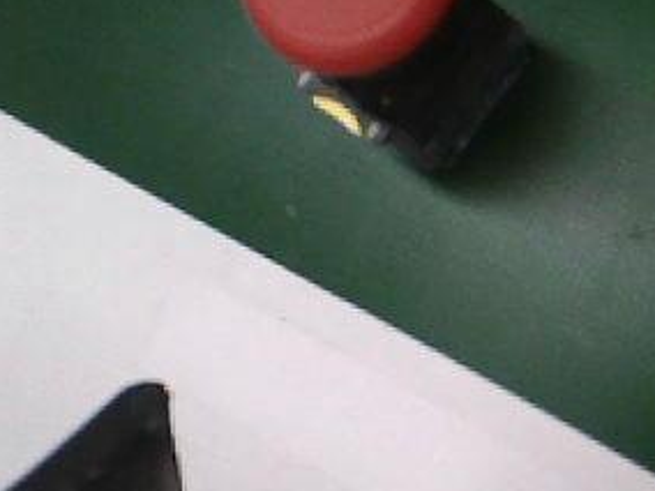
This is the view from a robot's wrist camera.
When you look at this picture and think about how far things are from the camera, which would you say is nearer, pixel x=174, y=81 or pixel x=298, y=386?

Pixel x=174, y=81.

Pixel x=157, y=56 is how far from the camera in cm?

Around 27.8 centimetres.

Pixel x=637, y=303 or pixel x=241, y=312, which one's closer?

Pixel x=637, y=303.

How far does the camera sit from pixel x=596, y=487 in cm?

Around 29.9 centimetres.

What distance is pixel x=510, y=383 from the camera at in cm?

Around 24.0 centimetres.

